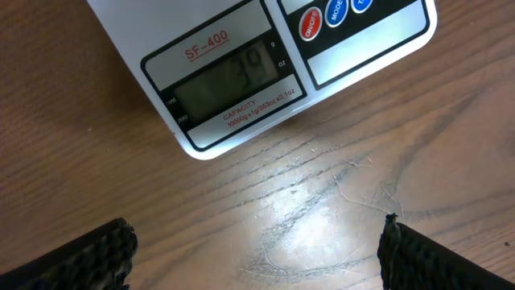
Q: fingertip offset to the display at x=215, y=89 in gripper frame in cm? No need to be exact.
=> left by 2 centimetres, up by 4 centimetres, forward by 6 centimetres
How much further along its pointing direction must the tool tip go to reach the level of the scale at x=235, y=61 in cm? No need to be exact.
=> 7 centimetres
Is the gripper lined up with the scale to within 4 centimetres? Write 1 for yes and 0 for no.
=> 0
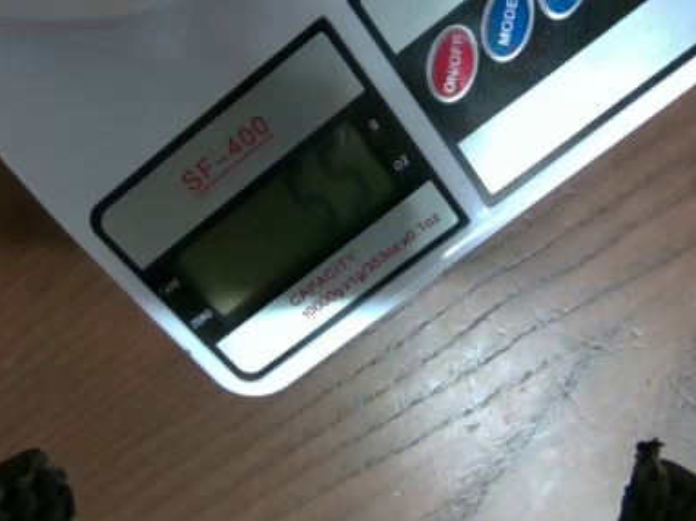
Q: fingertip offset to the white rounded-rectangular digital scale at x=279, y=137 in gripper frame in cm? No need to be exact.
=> left by 1 centimetre, up by 4 centimetres, forward by 6 centimetres
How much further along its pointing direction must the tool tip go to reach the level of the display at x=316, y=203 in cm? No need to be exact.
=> 6 centimetres
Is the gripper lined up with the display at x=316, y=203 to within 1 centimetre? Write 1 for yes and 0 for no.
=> 0
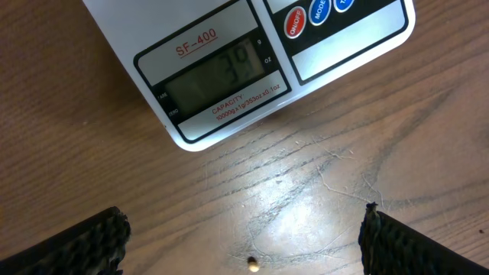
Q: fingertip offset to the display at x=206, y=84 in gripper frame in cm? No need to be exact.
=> left by 2 centimetres, up by 4 centimetres, forward by 6 centimetres
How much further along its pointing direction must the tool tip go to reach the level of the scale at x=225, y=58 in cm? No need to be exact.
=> 7 centimetres
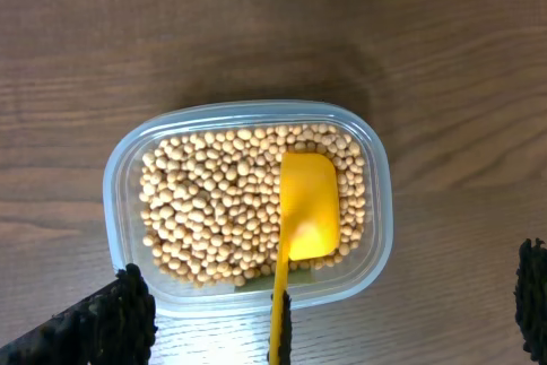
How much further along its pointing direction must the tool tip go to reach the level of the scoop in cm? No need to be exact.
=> 12 centimetres
